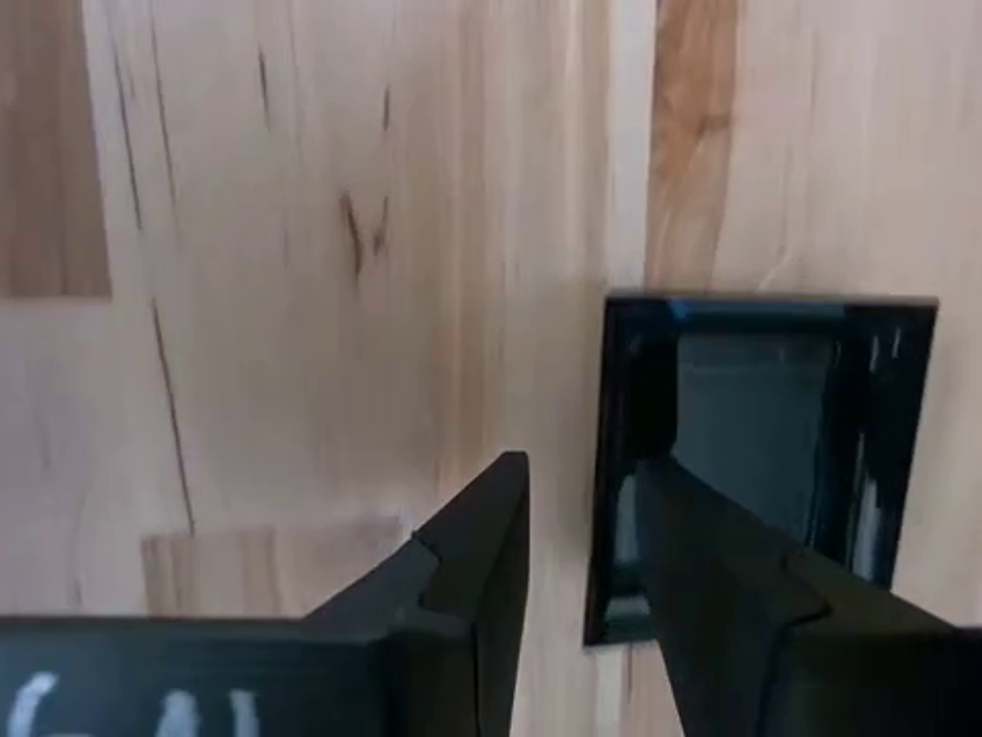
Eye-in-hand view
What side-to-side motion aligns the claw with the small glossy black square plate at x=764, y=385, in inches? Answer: Right: 1.2 in.
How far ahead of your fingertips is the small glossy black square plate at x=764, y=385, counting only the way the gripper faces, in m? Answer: 0.016 m.
